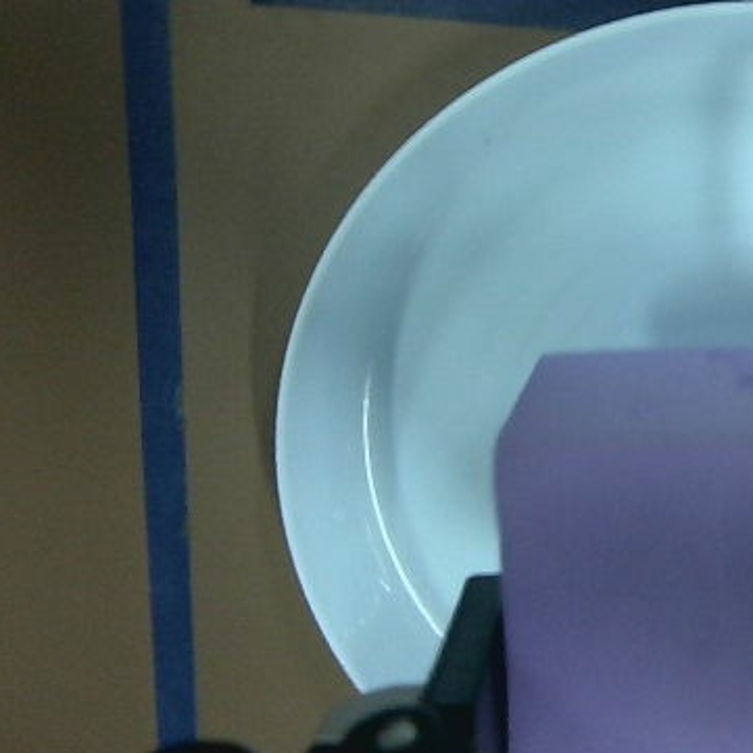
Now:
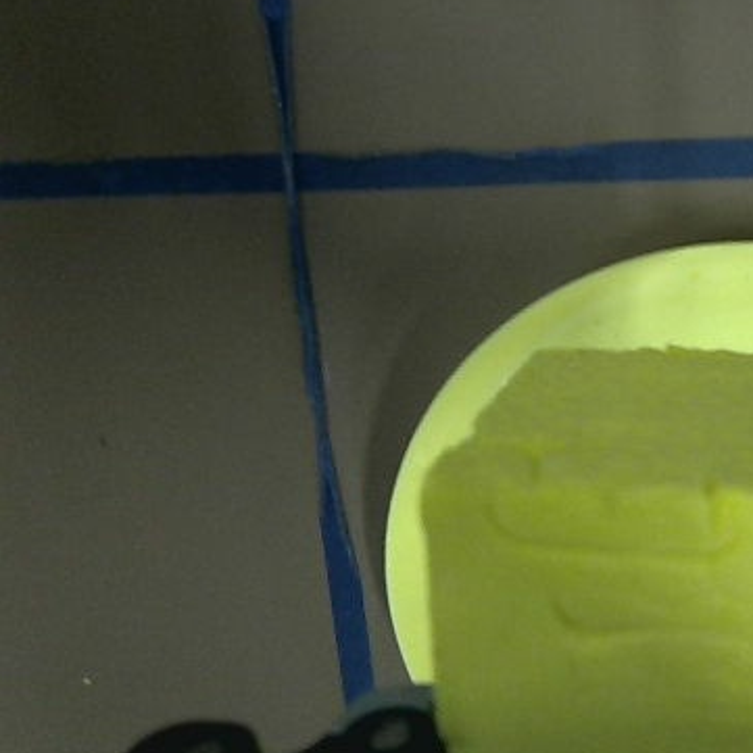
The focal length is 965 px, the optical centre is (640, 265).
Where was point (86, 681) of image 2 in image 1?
out of view
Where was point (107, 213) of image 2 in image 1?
out of view
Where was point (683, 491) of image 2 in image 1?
moved
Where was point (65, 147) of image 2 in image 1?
out of view
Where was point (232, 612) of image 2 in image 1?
out of view
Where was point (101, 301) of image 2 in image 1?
out of view
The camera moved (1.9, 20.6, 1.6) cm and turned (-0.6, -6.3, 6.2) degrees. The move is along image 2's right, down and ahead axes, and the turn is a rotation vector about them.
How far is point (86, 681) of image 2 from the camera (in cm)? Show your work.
In image 1: out of view, so can't triangulate
Depth by eye ≈ 29.8 cm
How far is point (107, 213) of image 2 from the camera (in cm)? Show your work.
In image 1: out of view, so can't triangulate
Depth by eye ≈ 25.7 cm
